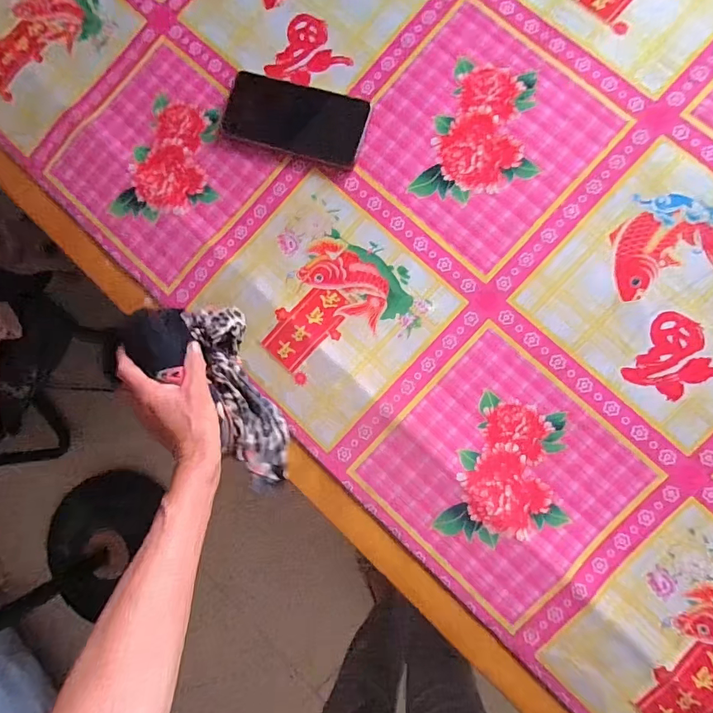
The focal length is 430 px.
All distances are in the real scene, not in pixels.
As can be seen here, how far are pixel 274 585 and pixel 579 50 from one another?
1.25m

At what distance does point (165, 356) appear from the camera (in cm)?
44.5

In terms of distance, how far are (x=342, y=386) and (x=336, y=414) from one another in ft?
0.10

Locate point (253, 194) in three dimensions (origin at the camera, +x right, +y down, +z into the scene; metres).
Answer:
(-0.118, -0.186, 0.493)

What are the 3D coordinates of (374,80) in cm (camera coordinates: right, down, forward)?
(2.0, -30.8, 47.7)

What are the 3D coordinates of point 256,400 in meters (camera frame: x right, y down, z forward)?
(-0.107, 0.047, 0.457)

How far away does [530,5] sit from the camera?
0.46 m

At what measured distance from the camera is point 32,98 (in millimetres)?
536

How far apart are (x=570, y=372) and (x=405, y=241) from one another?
0.728 ft

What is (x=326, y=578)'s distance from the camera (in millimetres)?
1164

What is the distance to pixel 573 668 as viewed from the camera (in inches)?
16.61

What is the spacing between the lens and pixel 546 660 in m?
0.42

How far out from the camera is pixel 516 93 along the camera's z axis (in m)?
0.46

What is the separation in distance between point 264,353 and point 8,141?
1.410 feet

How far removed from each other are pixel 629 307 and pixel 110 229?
58.0 cm

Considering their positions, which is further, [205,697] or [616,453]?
[205,697]

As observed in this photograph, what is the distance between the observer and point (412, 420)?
0.45 metres

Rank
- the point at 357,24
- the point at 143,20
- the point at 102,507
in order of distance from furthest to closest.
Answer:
1. the point at 102,507
2. the point at 143,20
3. the point at 357,24

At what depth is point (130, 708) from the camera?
28.3 cm

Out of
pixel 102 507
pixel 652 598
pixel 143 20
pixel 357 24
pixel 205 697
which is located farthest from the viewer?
pixel 102 507

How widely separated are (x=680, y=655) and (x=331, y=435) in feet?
1.31

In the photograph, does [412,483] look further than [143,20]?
No
